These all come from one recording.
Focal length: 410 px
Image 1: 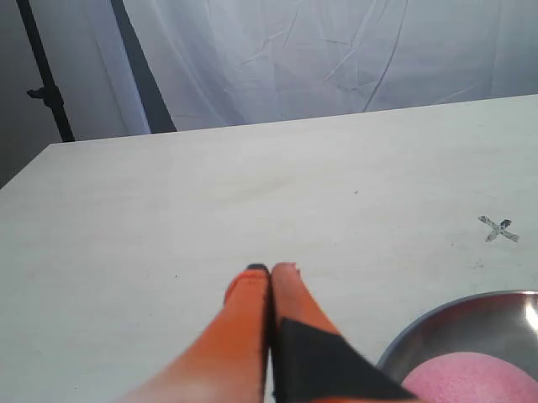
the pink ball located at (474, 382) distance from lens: 23.1 centimetres.
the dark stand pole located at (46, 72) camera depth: 78.6 centimetres.
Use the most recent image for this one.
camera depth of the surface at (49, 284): 41.1 centimetres.
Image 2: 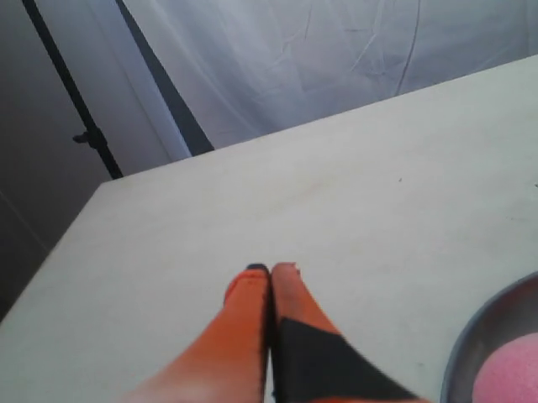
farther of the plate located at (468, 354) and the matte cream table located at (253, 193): The matte cream table.
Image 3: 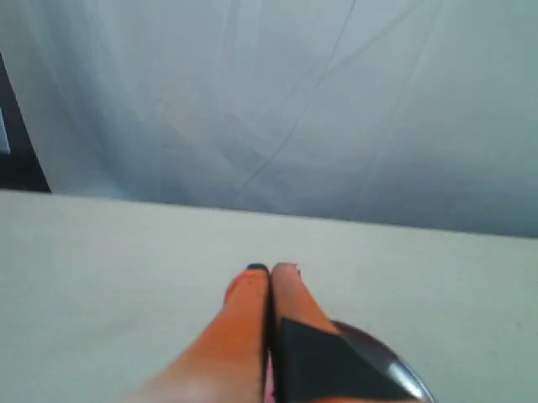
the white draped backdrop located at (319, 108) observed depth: 73.9 centimetres.
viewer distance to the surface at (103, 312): 50.5 centimetres.
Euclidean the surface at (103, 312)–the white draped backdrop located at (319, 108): 47.3 centimetres.
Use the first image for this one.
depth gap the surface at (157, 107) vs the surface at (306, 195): 39.6 centimetres.
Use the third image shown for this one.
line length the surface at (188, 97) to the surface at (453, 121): 48.4 centimetres.
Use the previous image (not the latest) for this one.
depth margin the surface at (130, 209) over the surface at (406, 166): 15.2 centimetres.
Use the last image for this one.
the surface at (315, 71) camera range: 69.0 centimetres.
